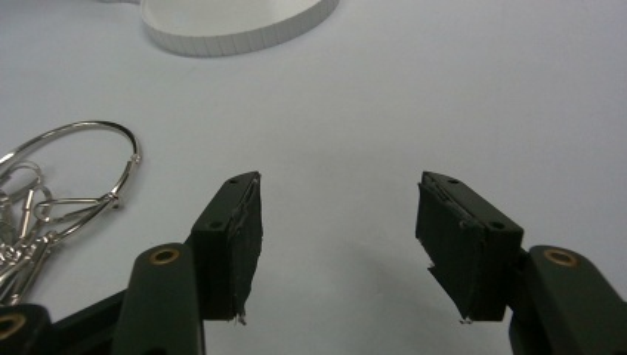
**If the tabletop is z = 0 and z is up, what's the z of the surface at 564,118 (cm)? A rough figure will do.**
0cm.

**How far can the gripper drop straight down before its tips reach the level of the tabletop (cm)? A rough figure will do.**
3cm.

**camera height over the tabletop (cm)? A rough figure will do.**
13cm.

